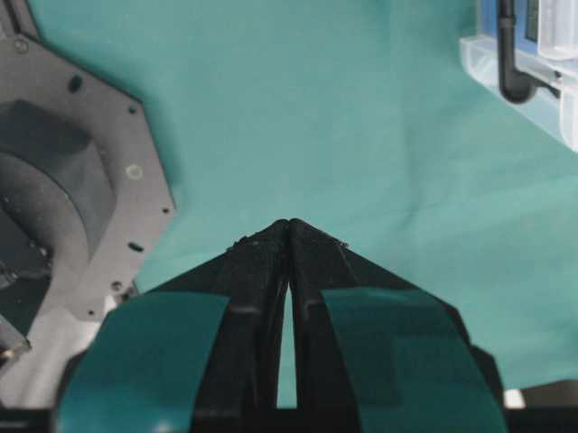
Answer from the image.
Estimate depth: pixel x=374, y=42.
approx. 407 millimeters
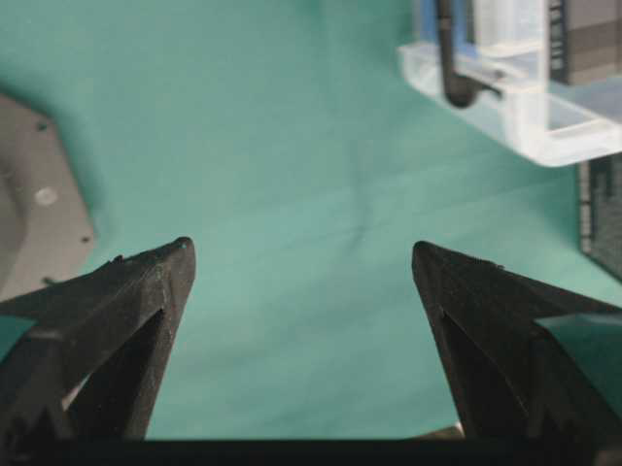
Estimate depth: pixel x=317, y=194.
approx. 453 millimeters
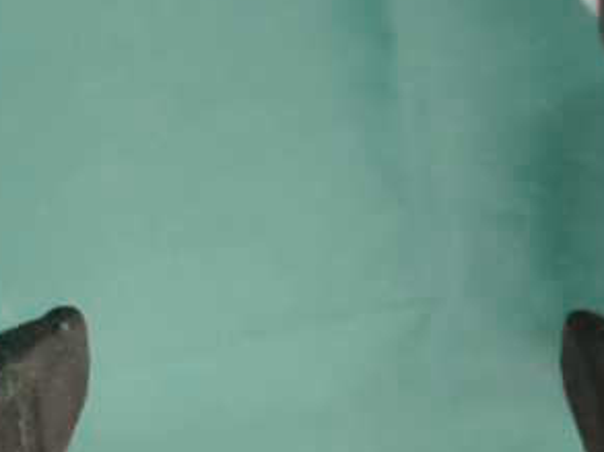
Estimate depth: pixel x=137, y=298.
approx. 427 millimeters
